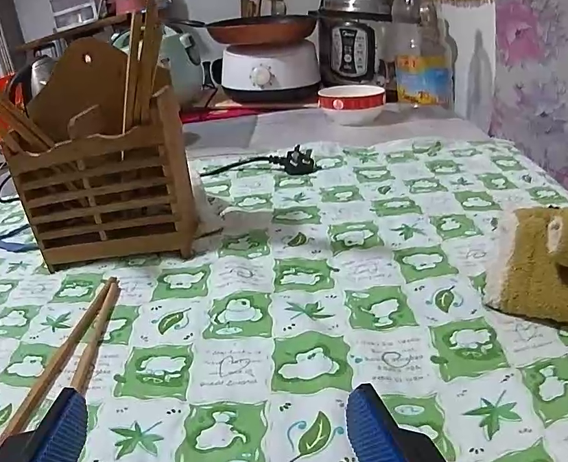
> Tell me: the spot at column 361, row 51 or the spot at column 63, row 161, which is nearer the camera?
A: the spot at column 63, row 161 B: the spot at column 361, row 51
A
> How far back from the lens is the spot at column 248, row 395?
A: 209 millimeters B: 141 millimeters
A
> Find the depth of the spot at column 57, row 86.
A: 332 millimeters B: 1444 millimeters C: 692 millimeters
A
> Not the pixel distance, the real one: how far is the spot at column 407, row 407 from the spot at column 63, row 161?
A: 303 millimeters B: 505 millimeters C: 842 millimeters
A
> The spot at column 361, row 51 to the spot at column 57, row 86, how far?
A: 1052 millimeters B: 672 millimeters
B
